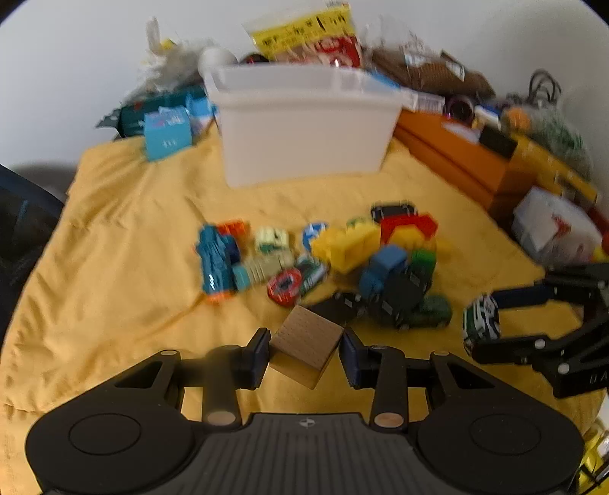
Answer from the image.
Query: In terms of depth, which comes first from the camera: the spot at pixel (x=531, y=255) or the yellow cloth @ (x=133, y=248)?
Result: the yellow cloth @ (x=133, y=248)
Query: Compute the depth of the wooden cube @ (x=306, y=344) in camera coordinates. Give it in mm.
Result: about 127 mm
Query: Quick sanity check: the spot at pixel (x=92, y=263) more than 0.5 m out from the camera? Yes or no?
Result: no
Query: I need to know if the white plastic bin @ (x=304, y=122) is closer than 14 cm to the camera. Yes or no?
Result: no
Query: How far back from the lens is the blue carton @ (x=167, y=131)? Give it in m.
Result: about 0.38 m
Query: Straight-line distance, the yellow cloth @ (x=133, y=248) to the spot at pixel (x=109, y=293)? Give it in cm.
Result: about 6 cm
